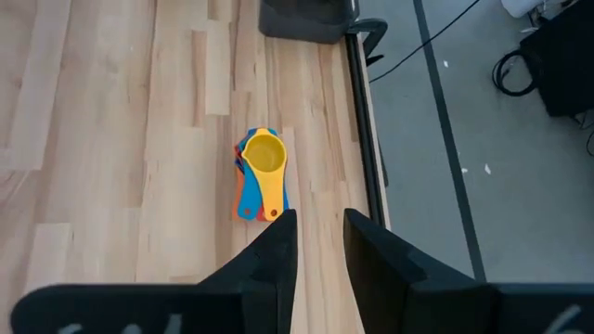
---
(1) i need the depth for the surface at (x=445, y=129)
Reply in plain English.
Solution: Measured from the camera, the surface at (x=445, y=129) is 178cm away.
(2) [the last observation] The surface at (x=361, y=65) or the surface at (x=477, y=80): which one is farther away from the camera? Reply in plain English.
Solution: Of the two, the surface at (x=361, y=65) and the surface at (x=477, y=80), the farther is the surface at (x=477, y=80).
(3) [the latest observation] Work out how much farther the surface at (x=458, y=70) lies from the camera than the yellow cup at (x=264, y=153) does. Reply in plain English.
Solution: Seen from the camera, the surface at (x=458, y=70) lies further off than the yellow cup at (x=264, y=153) by about 148cm.
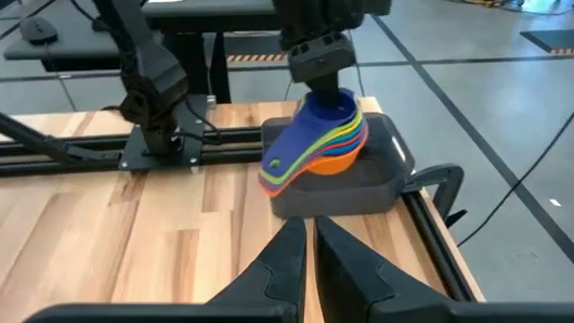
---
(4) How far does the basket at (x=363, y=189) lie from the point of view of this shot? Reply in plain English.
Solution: Along the camera's viewing axis, the basket at (x=363, y=189) is 47cm out.
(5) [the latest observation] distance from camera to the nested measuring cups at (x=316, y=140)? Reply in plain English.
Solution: The camera depth at the nested measuring cups at (x=316, y=140) is 35cm.
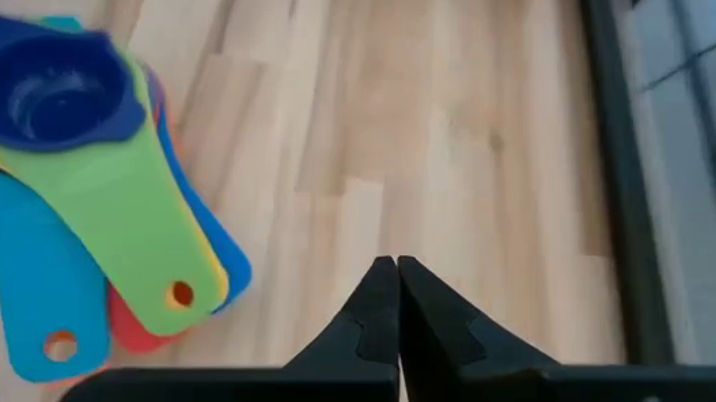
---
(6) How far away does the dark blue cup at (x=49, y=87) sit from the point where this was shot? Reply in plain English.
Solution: The distance between the lens and the dark blue cup at (x=49, y=87) is 17cm.
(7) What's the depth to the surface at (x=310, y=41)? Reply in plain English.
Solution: The distance between the lens and the surface at (x=310, y=41) is 28cm.
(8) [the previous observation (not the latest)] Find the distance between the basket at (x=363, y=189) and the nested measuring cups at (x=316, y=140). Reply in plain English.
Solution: As the crow flies, the basket at (x=363, y=189) to the nested measuring cups at (x=316, y=140) is 14cm.
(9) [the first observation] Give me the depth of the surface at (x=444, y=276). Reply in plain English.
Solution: In camera coordinates, the surface at (x=444, y=276) has a depth of 6cm.
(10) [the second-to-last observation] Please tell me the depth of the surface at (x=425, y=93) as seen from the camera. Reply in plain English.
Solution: Relative to the camera, the surface at (x=425, y=93) sits at a depth of 247cm.
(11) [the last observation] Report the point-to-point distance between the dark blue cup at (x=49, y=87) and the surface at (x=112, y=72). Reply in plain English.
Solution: A straight line from the dark blue cup at (x=49, y=87) to the surface at (x=112, y=72) would be 3cm long.
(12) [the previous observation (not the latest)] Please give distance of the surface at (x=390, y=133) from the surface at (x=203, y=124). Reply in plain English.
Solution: The estimated distance from the surface at (x=203, y=124) to the surface at (x=390, y=133) is 31cm.
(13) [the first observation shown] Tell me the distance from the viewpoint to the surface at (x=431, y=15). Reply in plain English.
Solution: From where the picture was taken, the surface at (x=431, y=15) is about 205cm away.
